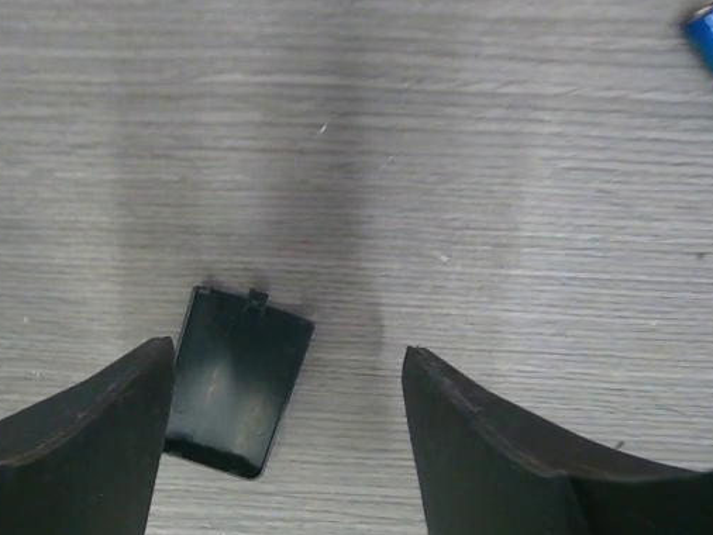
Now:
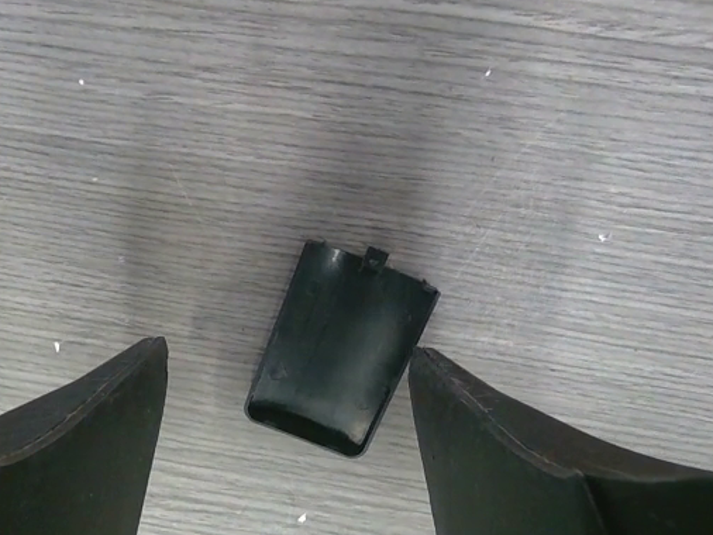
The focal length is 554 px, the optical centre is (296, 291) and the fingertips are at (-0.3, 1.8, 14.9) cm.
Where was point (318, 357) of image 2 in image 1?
[214, 390]
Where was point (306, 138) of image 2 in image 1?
[177, 198]
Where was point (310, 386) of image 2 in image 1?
[211, 417]
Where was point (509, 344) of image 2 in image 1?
[380, 359]
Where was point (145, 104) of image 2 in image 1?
[32, 182]
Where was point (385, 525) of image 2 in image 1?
out of view
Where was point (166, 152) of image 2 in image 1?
[56, 221]
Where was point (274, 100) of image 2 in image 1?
[145, 168]
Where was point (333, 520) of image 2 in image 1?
out of view
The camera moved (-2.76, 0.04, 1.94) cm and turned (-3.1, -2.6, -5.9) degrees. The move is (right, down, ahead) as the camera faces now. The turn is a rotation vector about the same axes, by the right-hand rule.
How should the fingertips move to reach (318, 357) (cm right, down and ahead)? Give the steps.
Same point in image 1: (214, 390)
Lens distortion: small
Corrected for the turn = (214, 390) rotated by (3.1, 2.6, 5.9) degrees = (232, 351)
Parallax in x = 232 - 318 = -86 px
Pixels from centre = 232 - 296 = -64 px
Depth = (focal length × move right - pixels from centre × move ahead) / parallax = (554 × (-2.76) - (-64) × 1.94) / (-86) = (-1529.04 - (-124.16)) / (-86) = -1404.88 / (-86) = 16.3 cm
Right of the camera = (x - centre x) × depth / focal length = (318 - 296) × 16.3 / 554 = 0.6 cm
Down from the camera = (y - centre y) × depth / focal length = (357 - 291) × 16.3 / 554 = 1.9 cm
Offset = (right, down, depth) - fingertips = (0.6, 1.9, 16.3) - (-0.3, 1.8, 14.9) = (0.9, 0.1, 1.4) cm
Is that point where the fingertips would close? maybe
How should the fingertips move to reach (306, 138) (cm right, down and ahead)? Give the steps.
Same point in image 1: (177, 198)
Lens distortion: small
Corrected for the turn = (177, 198) rotated by (3.1, 2.6, 5.9) degrees = (214, 157)
Parallax in x = 214 - 306 = -92 px
Pixels from centre = 214 - 296 = -82 px
Depth = (focal length × move right - pixels from centre × move ahead) / parallax = (554 × (-2.76) - (-82) × 1.94) / (-92) = (-1529.04 - (-159.08)) / (-92) = -1369.96 / (-92) = 14.9 cm
Right of the camera = (x - centre x) × depth / focal length = (306 - 296) × 14.9 / 554 = 0.3 cm
Down from the camera = (y - centre y) × depth / focal length = (138 - 291) × 14.9 / 554 = -4.1 cm
Offset = (right, down, depth) - fingertips = (0.3, -4.1, 14.9) - (-0.3, 1.8, 14.9) = (0.6, -5.9, 0.0) cm
Is that point where the fingertips would close? no
